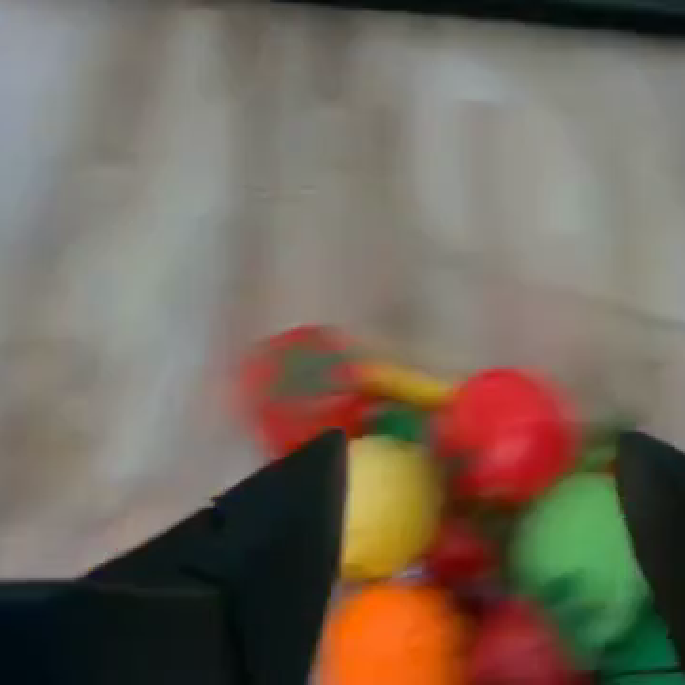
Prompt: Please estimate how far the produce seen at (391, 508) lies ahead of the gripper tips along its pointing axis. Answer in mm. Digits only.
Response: 99

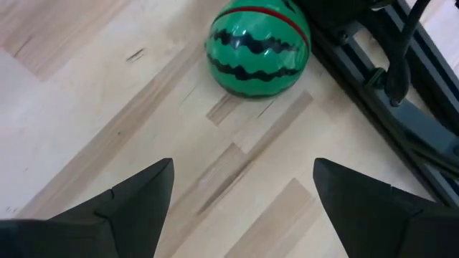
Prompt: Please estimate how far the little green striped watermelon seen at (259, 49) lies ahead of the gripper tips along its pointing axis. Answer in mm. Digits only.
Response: 27

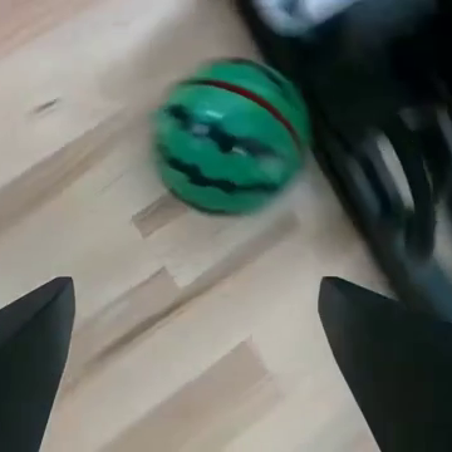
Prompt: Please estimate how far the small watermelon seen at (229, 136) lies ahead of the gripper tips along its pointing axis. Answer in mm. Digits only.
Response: 46

